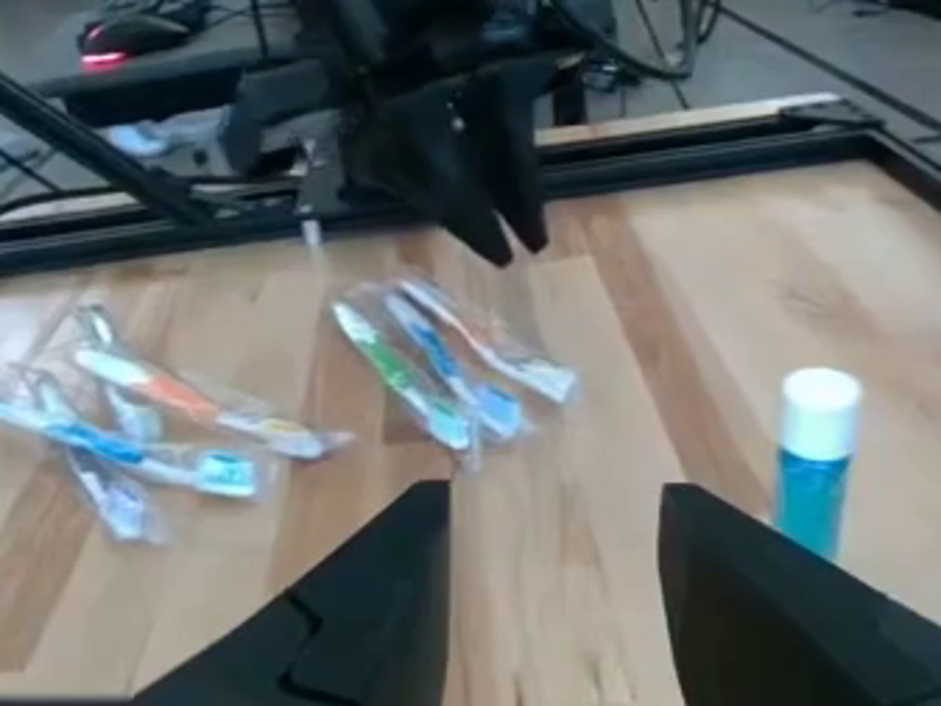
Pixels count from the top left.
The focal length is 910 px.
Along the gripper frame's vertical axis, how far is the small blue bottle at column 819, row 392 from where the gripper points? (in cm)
You'd move 5 centimeters down.

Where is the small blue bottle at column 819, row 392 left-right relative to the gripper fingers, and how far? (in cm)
Should be 9 centimeters right.

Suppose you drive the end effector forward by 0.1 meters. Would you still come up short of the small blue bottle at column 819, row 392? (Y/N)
Y

